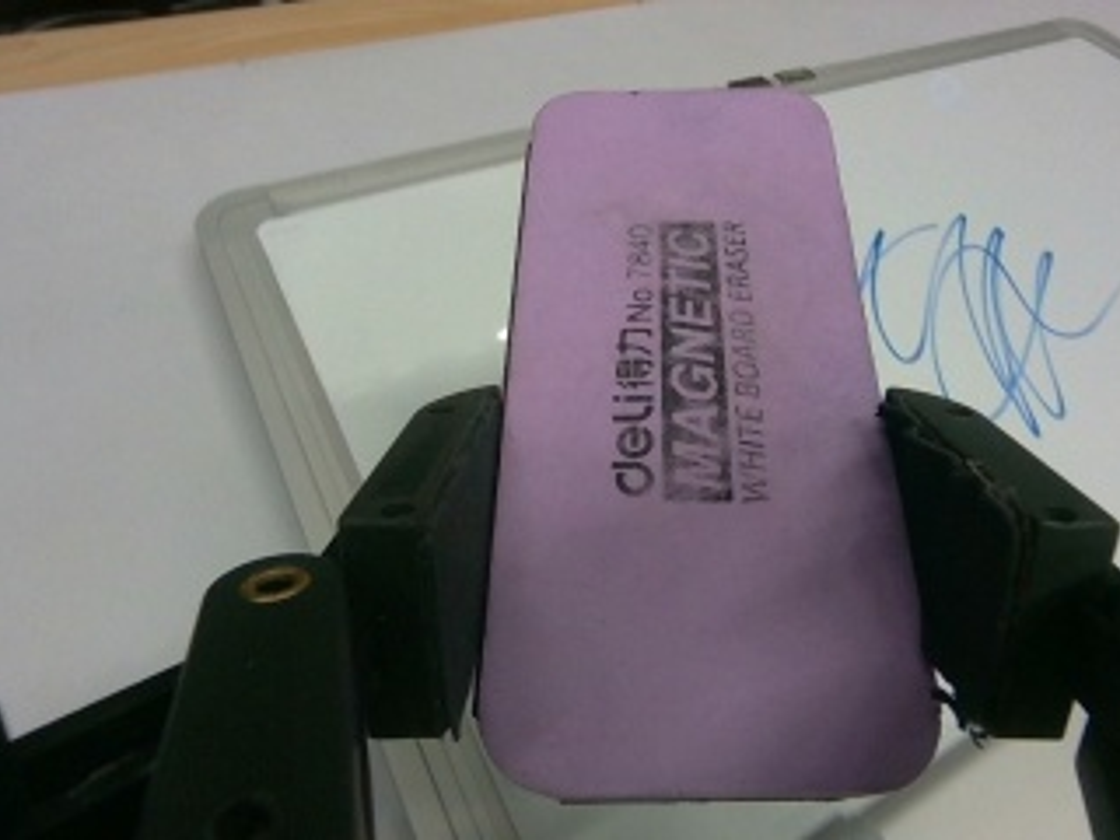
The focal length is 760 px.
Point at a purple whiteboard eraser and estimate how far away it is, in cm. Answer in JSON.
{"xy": [705, 673], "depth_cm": 8.0}
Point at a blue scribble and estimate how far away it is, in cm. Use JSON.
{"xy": [981, 302], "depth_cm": 25.8}
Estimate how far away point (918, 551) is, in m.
0.085
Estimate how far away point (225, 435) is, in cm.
20.5
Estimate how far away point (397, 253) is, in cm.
24.5
